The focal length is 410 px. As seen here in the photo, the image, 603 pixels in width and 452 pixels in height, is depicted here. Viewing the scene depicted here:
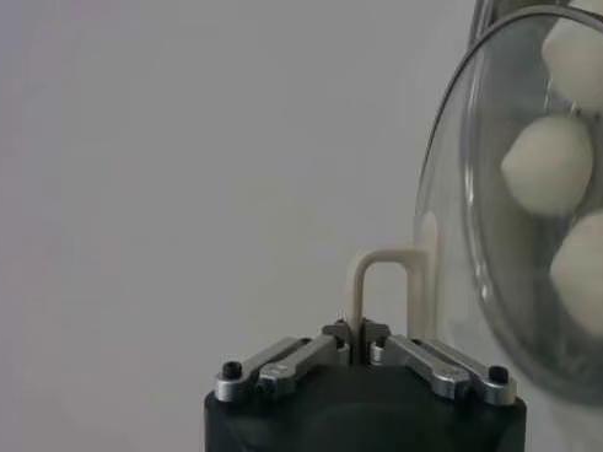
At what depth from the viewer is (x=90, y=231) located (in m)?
0.58

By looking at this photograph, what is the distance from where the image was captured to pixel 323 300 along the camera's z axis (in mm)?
567

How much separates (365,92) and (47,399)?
2.013 feet

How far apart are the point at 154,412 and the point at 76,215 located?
29.4 cm

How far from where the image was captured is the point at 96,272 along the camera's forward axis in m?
0.58

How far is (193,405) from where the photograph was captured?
0.58 meters

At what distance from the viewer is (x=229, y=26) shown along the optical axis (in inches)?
21.87

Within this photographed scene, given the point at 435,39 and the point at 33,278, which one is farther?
the point at 33,278

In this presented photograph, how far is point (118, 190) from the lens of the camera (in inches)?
22.66

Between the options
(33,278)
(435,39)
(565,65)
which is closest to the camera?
(565,65)

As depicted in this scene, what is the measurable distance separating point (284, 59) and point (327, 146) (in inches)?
5.10

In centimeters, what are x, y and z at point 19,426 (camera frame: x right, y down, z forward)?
(-39.2, 28.0, 59.6)

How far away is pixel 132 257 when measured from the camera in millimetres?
579

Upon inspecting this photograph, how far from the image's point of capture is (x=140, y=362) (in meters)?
0.59

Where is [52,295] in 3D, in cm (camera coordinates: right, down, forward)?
(-34.2, 9.6, 58.6)

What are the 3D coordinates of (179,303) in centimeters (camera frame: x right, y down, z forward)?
(-16.8, 10.9, 58.0)

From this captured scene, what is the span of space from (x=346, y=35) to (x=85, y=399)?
2.041 ft

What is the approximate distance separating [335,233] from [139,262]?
10.81 inches

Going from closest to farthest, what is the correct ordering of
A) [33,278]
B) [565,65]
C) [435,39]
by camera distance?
[565,65]
[435,39]
[33,278]

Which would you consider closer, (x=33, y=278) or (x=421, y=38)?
(x=421, y=38)

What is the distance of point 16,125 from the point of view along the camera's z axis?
0.57 m

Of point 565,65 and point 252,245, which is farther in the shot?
point 252,245

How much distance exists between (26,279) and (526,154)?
2.074ft
